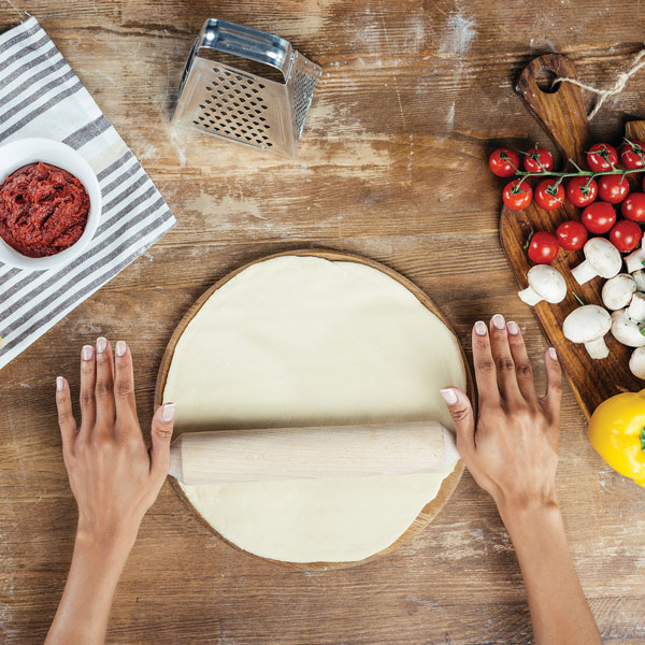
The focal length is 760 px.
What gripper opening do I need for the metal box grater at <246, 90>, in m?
0.112 m.
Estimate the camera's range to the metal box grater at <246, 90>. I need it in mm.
647 mm.
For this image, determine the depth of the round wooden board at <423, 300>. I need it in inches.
27.7 in.
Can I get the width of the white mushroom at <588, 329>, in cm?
4.2 cm.
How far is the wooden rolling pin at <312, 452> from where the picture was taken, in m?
0.660 m.
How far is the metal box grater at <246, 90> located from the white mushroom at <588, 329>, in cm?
36.6 cm.
